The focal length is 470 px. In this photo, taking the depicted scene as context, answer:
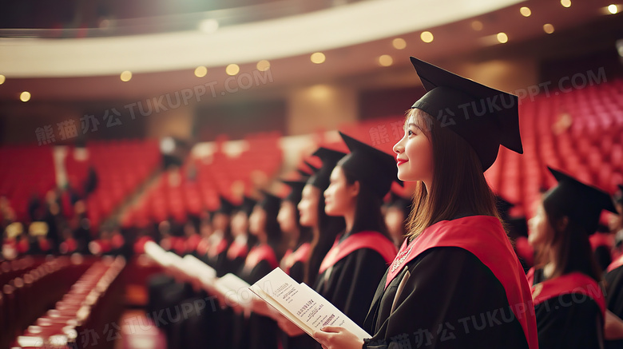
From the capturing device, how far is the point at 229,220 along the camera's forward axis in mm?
5273

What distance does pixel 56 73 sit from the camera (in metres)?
10.8

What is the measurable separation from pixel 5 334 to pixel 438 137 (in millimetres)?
3110

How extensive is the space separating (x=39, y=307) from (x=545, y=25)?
920 centimetres

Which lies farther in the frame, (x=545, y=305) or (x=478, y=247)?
(x=545, y=305)

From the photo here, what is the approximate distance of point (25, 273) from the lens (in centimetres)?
452

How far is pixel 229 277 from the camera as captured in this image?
111 inches

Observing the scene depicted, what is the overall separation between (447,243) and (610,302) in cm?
193

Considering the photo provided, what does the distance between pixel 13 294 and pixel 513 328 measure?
3383mm

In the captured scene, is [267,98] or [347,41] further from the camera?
[267,98]

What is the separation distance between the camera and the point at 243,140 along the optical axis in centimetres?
1313

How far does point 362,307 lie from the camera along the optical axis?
201cm

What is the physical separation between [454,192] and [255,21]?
31.1 feet

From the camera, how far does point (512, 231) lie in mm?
3434

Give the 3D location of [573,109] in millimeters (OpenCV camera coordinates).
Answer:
(4713, -1177, 8484)

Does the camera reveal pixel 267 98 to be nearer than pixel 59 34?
No

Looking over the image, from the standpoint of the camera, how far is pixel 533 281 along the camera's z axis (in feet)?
8.08

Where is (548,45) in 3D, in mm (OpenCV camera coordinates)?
(5003, -2716, 9977)

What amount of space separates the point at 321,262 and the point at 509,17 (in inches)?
286

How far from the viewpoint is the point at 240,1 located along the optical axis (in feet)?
35.3

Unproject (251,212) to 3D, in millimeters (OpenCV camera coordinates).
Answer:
(-594, 369, 4648)

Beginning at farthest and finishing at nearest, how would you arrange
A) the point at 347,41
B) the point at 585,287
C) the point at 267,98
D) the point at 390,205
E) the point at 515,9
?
the point at 267,98
the point at 347,41
the point at 515,9
the point at 390,205
the point at 585,287

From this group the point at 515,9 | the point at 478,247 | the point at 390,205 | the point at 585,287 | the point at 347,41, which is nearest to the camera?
the point at 478,247
